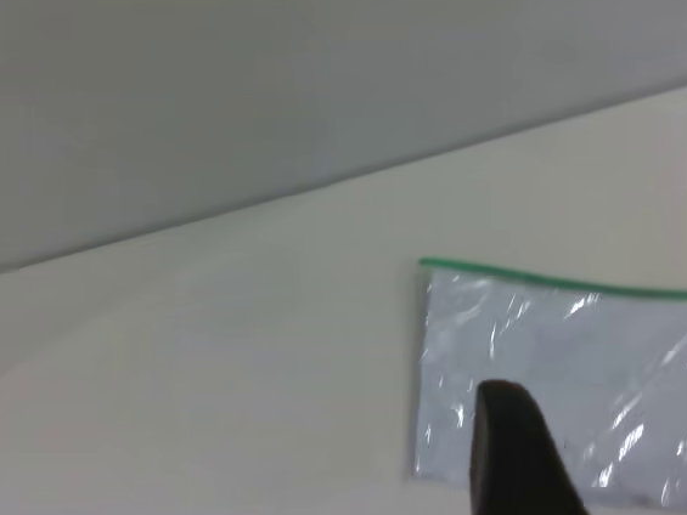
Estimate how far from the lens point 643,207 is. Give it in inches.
33.4 in
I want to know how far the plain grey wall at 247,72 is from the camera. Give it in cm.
66.7 cm
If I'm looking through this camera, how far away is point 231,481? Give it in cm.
69.0 cm
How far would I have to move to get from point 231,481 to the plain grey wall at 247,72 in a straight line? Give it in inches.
14.8 in
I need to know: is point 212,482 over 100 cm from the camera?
nope
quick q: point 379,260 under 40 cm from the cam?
nope
